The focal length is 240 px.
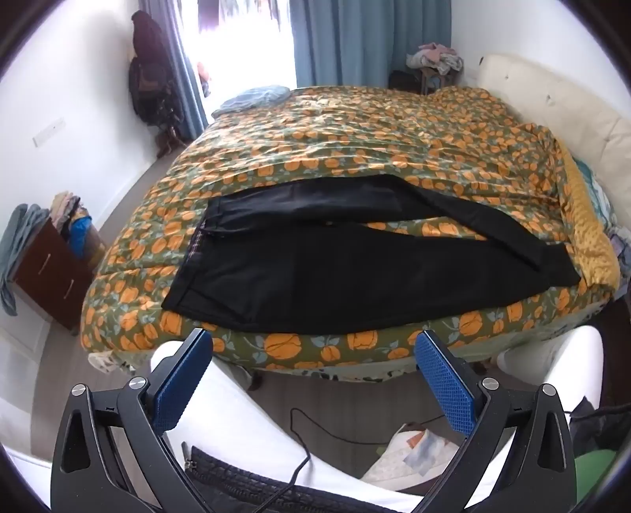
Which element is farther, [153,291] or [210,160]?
[210,160]

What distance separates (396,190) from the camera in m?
0.554

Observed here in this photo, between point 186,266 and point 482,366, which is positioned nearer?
point 186,266

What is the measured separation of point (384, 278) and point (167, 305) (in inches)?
14.71

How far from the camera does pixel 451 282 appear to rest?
1.227 ft

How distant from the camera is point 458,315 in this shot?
33.8cm

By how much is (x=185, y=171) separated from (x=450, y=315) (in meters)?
0.910

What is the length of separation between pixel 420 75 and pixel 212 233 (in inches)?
102.16

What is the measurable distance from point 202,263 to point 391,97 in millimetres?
1533

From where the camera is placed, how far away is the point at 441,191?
58.1cm

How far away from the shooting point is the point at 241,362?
1.149 ft

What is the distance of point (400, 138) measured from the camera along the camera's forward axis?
2.684 ft

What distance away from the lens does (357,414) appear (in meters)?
0.643

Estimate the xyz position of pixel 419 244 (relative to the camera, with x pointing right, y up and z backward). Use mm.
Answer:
(206, 34, -440)

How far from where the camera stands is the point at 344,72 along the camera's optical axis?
187.5cm

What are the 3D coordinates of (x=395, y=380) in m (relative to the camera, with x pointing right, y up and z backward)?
(0.272, -0.391, -0.700)

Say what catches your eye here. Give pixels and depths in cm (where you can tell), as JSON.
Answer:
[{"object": "bed", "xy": [394, 118], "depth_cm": 96.9}, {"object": "green quilt", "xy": [335, 150], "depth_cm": 70.5}, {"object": "black cable", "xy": [300, 466]}]

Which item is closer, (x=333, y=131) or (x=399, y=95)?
(x=333, y=131)
